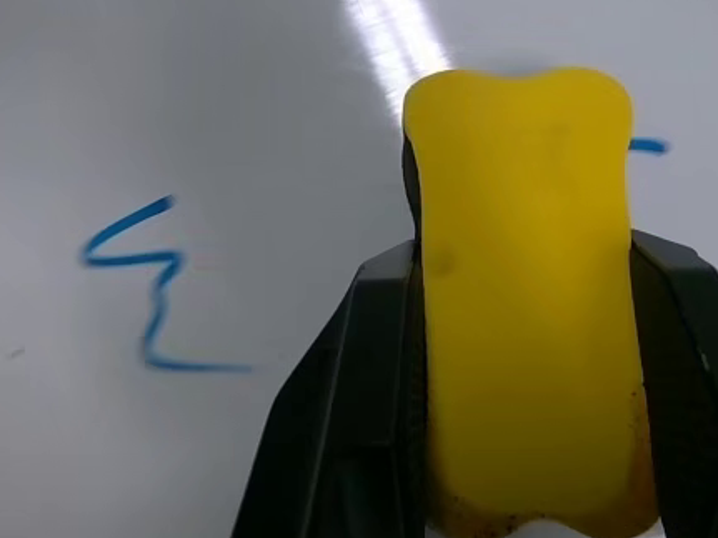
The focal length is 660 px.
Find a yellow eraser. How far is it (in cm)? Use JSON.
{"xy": [537, 403], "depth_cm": 7.9}
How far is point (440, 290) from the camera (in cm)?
8.4
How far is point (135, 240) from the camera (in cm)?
11.3
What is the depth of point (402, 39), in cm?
12.2
